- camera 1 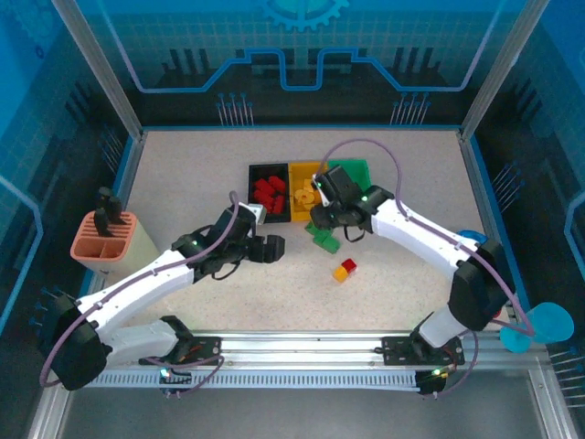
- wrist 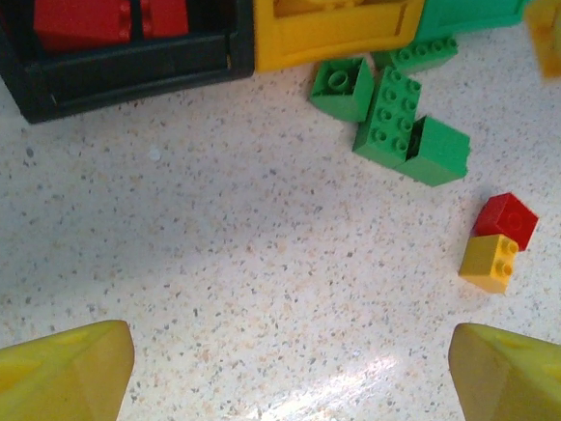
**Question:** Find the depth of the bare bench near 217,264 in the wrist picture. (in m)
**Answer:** 0.222 m

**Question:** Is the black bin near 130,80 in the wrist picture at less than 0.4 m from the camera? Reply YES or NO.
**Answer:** YES

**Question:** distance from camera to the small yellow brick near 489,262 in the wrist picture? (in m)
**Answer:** 0.253 m

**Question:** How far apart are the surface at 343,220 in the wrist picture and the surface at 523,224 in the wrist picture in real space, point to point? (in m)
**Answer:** 0.137 m

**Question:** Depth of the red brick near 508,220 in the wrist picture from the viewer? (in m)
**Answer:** 0.268 m

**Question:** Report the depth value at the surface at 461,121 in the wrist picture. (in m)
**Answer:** 0.299 m

